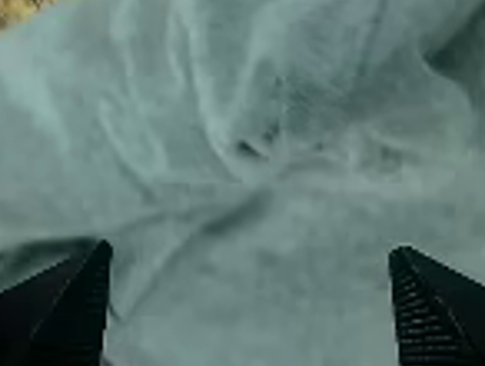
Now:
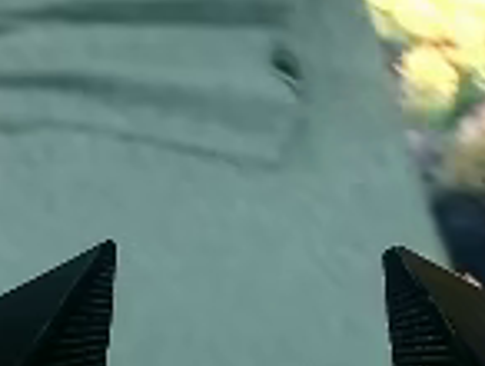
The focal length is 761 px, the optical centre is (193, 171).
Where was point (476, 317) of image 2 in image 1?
on the gripper
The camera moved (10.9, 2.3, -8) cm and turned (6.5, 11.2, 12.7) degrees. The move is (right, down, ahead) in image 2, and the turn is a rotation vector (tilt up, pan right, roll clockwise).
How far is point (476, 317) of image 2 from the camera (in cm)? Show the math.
Match in image 1: it moves with the camera, so can't triangulate
Depth ≈ 13.5 cm
